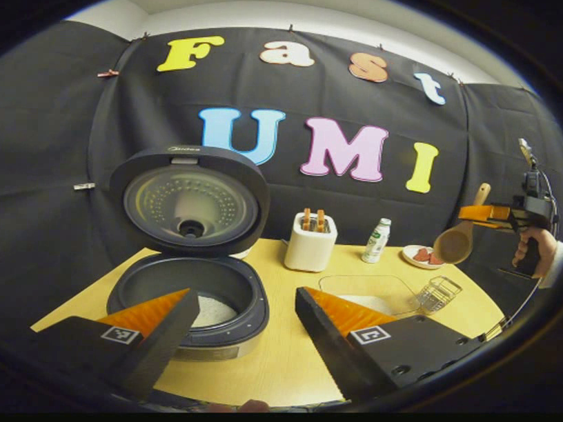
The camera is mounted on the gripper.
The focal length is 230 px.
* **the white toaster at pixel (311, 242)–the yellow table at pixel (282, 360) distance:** 38.1 centimeters.
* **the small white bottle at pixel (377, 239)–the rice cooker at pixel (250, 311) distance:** 58.9 centimeters.
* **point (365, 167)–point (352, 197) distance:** 15.3 centimeters.
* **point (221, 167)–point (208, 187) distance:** 5.9 centimeters.
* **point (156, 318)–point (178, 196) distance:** 25.1 centimeters.
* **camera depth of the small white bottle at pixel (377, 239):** 71.9 centimeters.
